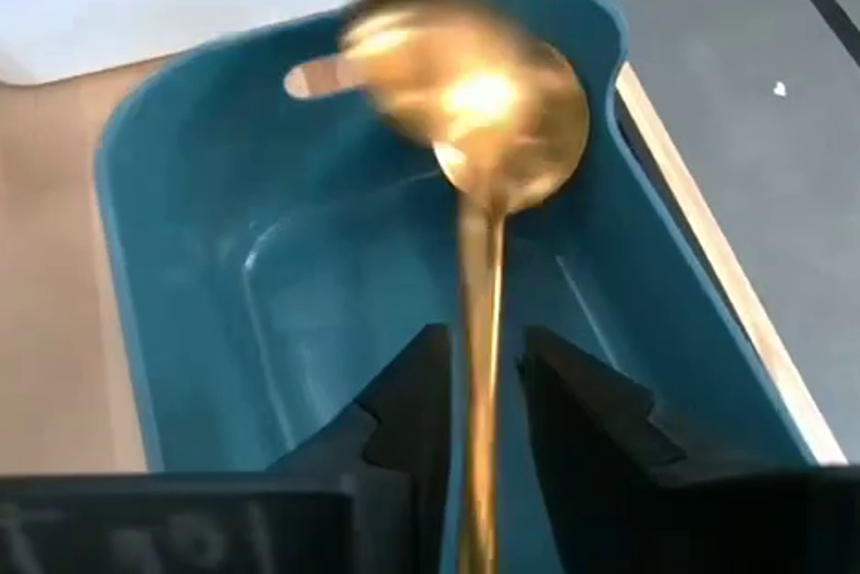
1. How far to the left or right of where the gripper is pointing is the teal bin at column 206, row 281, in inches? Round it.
3 inches left.
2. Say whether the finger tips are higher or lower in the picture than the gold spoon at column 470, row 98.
Lower.
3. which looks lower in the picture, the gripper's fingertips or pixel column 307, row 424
Pixel column 307, row 424.
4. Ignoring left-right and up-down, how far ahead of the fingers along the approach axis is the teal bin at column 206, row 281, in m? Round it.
0.06 meters.
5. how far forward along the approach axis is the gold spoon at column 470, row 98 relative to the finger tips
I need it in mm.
59 millimeters.
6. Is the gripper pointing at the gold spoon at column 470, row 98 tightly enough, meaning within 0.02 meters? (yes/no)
No.
